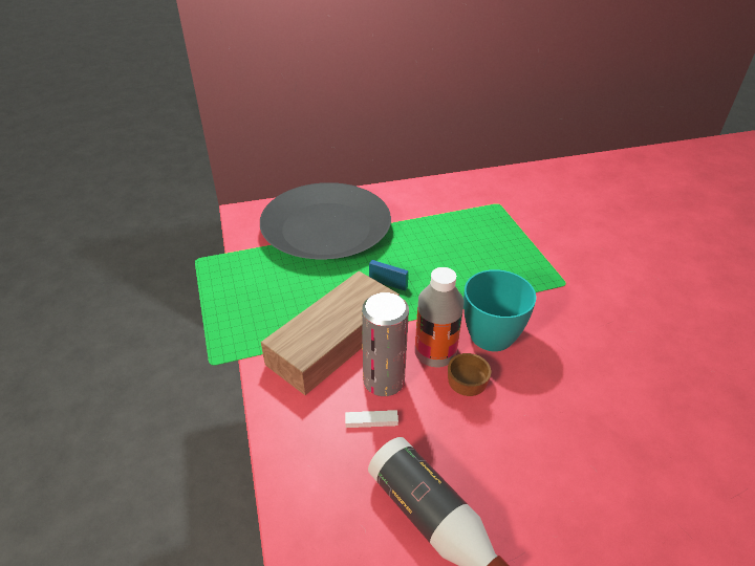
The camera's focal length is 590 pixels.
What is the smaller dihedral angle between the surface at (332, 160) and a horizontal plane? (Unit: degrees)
90 deg
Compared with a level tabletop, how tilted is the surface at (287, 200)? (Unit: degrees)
31 deg
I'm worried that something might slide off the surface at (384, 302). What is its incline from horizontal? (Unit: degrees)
0 deg
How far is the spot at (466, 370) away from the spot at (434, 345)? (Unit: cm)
6 cm
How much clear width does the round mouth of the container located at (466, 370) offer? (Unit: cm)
5 cm
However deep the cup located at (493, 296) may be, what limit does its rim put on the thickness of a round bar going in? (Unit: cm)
9 cm
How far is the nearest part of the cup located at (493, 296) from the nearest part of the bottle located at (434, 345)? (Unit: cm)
1 cm
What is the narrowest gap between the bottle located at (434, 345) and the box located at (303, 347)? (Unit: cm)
5 cm
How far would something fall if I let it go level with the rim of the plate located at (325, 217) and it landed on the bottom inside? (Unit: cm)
2 cm
